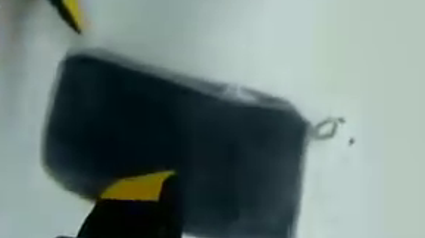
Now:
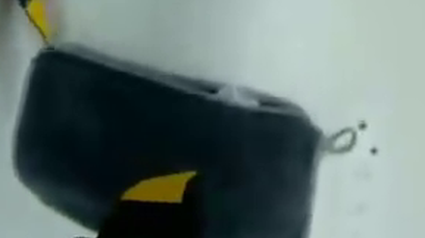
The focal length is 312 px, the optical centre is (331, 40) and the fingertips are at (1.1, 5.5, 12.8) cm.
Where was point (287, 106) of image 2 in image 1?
[281, 102]
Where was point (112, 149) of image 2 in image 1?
[128, 138]
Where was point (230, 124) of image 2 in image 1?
[231, 117]
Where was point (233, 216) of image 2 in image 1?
[233, 193]
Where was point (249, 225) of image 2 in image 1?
[246, 202]
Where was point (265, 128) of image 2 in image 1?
[262, 120]
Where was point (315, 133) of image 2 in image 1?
[304, 125]
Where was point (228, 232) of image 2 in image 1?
[231, 206]
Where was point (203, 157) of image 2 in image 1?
[207, 146]
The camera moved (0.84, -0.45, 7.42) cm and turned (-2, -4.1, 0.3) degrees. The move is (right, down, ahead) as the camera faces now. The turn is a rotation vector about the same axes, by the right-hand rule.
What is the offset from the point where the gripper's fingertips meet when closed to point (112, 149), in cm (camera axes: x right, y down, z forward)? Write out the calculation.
Same point in image 1: (128, 138)
Lens distortion: too large to triangulate
Depth by eye ~ 23.8 cm
Right of the camera ~ -21.7 cm
Down from the camera ~ 10.8 cm
From the fingertips = (right, down, depth) - fingertips = (-21.7, 10.8, 23.8) - (1.1, 5.5, 12.8) = (-22.8, 5.3, 11.0) cm
Between the fingers? no
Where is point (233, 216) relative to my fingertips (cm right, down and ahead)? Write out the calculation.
Same point in image 1: (233, 193)
Lens distortion: too large to triangulate
Depth by eye ~ 26.4 cm
Right of the camera ~ -9.9 cm
Down from the camera ~ 17.6 cm
From the fingertips = (right, down, depth) - fingertips = (-9.9, 17.6, 26.4) - (1.1, 5.5, 12.8) = (-11.0, 12.1, 13.6) cm
Between the fingers? no
